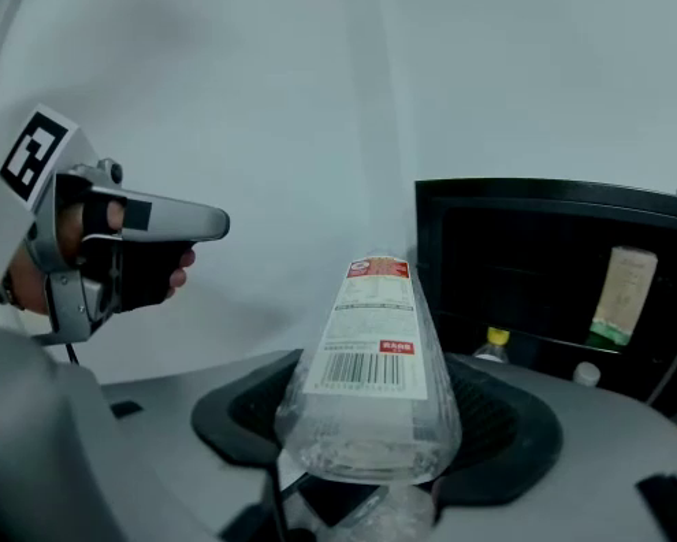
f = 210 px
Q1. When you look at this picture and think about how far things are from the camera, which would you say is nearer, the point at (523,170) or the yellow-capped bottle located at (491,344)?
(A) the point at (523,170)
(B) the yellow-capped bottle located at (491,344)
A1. (B) the yellow-capped bottle located at (491,344)

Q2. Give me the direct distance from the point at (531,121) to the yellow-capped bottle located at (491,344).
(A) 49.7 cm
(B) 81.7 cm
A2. (A) 49.7 cm

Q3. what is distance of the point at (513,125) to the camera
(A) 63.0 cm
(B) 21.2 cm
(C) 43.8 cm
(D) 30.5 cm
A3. (D) 30.5 cm

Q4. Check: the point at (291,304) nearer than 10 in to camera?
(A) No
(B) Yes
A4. (A) No

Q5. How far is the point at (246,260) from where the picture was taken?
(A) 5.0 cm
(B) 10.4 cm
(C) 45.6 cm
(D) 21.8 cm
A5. (C) 45.6 cm

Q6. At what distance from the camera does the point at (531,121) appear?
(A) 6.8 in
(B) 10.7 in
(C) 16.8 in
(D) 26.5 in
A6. (B) 10.7 in

